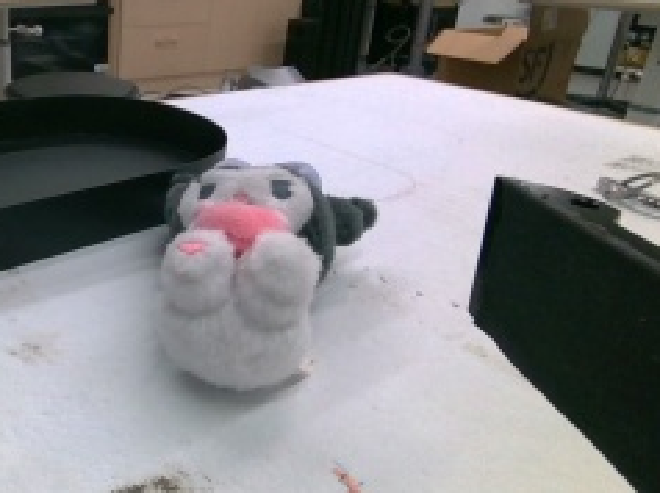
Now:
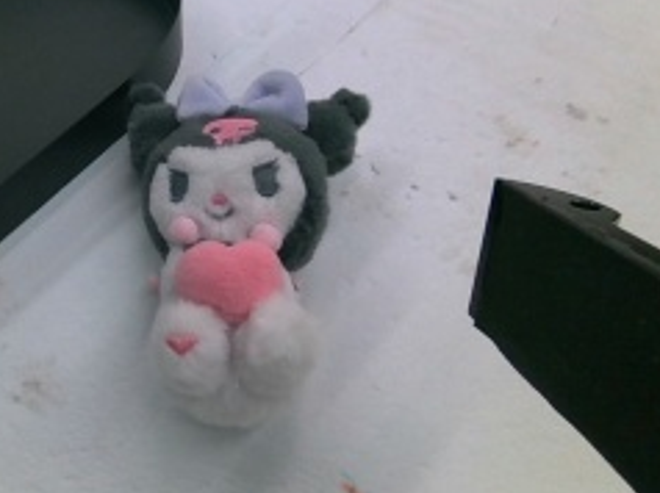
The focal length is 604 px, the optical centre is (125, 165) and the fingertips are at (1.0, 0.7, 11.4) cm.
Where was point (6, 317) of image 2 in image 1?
[22, 303]
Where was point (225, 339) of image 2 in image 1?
[231, 256]
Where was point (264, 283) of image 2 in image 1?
[274, 226]
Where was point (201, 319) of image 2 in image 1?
[212, 235]
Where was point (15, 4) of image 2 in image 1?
[87, 149]
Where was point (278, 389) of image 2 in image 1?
[278, 306]
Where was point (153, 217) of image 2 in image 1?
[180, 214]
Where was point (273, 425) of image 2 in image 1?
[265, 413]
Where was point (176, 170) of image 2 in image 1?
[205, 184]
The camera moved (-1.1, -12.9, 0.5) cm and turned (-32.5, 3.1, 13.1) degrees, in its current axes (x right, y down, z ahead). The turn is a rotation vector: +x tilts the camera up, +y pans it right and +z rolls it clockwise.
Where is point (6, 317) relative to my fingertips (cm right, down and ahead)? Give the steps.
In image 1: (22, 303)
Lens distortion: small
With the camera's turn undone = (22, 303) rotated by (32.5, -3.1, -13.1) degrees = (-21, -22)
Parallax in y = -22 - 317 = -339 px
Pixels from centre = -22 - 165 = -187 px
Depth = (focal length × move down - pixels from centre × move ahead) / parallax = (604 × (-12.9) - (-187) × 0.5) / (-339) = (-7791.6 - (-93.5)) / (-339) = -7698.1 / (-339) = 22.7 cm
Right of the camera = (x - centre x) × depth / focal length = (6 - 125) × 22.7 / 604 = -4.5 cm
Down from the camera = (y - centre y) × depth / focal length = (317 - 165) × 22.7 / 604 = 5.7 cm
Offset = (right, down, depth) - fingertips = (-4.5, 5.7, 22.7) - (1.0, 0.7, 11.4) = (-5.5, 5.0, 11.3) cm
Between the fingers? no
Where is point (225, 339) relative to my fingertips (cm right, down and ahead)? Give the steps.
In image 1: (231, 256)
Lens distortion: small
With the camera's turn undone = (231, 256) rotated by (32.5, -3.1, -13.1) degrees = (182, -125)
Parallax in y = -125 - 339 = -464 px
Pixels from centre = -125 - 165 = -290 px
Depth = (focal length × move down - pixels from centre × move ahead) / parallax = (604 × (-12.9) - (-290) × 0.5) / (-464) = (-7791.6 - (-145)) / (-464) = -7646.6 / (-464) = 16.5 cm
Right of the camera = (x - centre x) × depth / focal length = (225 - 125) × 16.5 / 604 = 2.7 cm
Down from the camera = (y - centre y) × depth / focal length = (339 - 165) × 16.5 / 604 = 4.8 cm
Offset = (right, down, depth) - fingertips = (2.7, 4.8, 16.5) - (1.0, 0.7, 11.4) = (1.7, 4.1, 5.1) cm
Between the fingers? no
